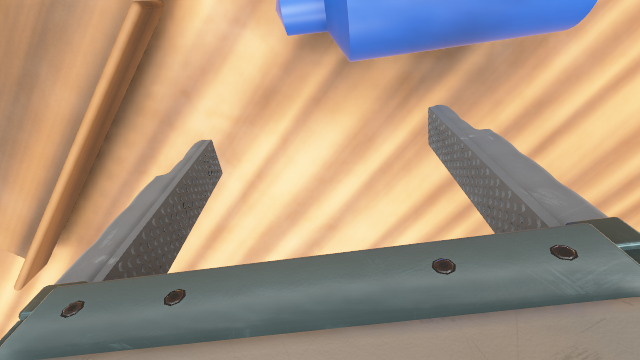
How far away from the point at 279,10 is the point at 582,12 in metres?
0.160

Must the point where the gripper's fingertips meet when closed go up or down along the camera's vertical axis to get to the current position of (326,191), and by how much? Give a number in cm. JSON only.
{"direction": "down", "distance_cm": 3.3}

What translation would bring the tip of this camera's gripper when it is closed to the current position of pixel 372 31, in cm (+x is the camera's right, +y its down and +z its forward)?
(2.7, -5.4, -2.9)

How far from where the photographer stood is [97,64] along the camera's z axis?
22.2 centimetres

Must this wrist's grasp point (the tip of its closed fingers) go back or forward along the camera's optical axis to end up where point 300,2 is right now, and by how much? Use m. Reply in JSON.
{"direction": "back", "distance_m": 0.021}

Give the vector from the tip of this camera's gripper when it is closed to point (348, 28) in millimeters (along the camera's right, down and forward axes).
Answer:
(14, -55, -31)

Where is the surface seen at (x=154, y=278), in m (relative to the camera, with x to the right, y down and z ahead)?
(-0.040, 0.024, 0.082)

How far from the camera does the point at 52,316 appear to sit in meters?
0.076

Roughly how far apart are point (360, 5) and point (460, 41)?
0.210 feet

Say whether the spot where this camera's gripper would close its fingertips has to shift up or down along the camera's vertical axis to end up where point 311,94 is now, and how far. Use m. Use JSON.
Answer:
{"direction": "up", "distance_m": 0.041}

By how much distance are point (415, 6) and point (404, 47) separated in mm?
25

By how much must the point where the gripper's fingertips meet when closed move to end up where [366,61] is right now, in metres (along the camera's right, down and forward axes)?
(0.033, -0.062, 0.039)

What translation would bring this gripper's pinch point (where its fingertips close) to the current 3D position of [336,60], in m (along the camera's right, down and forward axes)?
(0.012, -0.063, 0.039)

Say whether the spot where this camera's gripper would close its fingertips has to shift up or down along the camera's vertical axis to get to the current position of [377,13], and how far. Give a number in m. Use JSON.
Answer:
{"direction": "up", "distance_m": 0.060}

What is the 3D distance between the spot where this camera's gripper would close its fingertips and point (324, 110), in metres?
0.064

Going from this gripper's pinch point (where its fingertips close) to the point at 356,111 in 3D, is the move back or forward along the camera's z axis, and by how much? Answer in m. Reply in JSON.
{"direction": "forward", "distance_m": 0.057}

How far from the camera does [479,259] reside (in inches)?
2.80

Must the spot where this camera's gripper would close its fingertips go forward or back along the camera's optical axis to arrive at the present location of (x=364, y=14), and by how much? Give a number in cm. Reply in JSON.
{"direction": "back", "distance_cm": 3.6}

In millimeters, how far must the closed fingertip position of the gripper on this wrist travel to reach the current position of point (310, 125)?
66

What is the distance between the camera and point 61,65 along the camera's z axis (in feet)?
0.728
